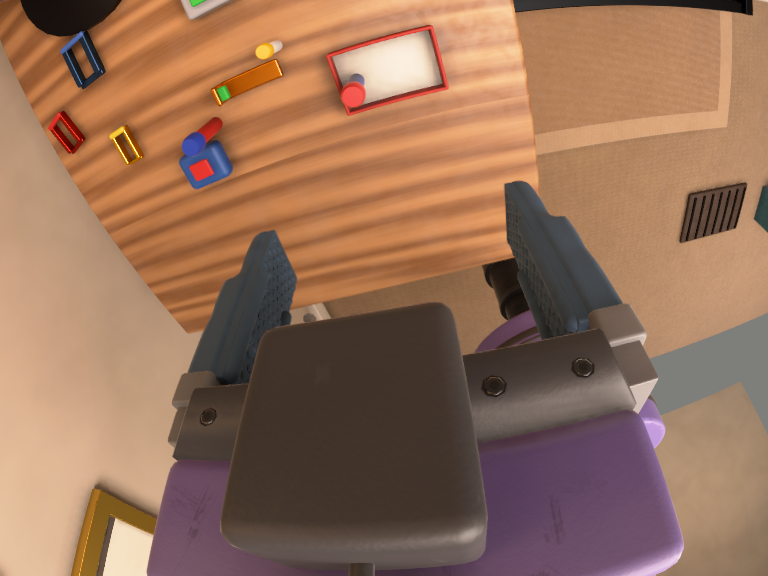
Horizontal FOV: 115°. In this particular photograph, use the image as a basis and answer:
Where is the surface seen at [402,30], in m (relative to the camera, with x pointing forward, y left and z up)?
(0.416, -0.024, 0.333)

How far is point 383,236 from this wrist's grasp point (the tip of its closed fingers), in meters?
0.483

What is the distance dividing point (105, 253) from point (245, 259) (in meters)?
0.833

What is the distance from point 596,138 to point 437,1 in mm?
1363

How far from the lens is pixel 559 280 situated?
9.6cm

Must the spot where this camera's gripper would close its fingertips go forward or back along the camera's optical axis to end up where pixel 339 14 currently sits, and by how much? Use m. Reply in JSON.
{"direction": "forward", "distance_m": 0.242}

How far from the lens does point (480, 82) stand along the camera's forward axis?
46.3 cm

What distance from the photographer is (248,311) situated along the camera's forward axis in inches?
4.63

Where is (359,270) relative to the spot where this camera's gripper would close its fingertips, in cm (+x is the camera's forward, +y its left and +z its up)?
(52.7, 4.8, 0.8)

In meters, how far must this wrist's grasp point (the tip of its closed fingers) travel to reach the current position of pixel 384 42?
0.397

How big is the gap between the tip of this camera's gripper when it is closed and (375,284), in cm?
55.0

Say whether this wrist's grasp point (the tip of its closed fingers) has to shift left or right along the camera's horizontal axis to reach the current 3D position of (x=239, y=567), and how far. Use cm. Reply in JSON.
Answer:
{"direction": "left", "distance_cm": 2.8}

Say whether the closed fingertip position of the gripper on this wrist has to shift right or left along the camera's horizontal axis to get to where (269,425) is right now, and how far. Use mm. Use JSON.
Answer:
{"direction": "left", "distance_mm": 19}

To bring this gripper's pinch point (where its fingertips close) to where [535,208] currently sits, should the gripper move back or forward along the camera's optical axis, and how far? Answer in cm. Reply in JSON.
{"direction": "back", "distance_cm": 3.4}

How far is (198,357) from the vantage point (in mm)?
105

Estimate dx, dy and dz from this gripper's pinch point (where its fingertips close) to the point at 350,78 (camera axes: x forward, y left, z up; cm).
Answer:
(27.6, 4.6, 24.2)

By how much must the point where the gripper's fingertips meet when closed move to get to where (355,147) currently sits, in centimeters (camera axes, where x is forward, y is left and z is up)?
(37.2, 4.5, 18.1)

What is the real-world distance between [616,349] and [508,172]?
0.538m

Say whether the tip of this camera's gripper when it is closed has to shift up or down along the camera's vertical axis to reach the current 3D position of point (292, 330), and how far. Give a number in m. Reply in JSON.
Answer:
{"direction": "down", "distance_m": 0.030}

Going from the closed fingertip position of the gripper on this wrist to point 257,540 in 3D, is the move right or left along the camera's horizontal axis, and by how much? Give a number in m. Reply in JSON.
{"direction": "left", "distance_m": 0.018}
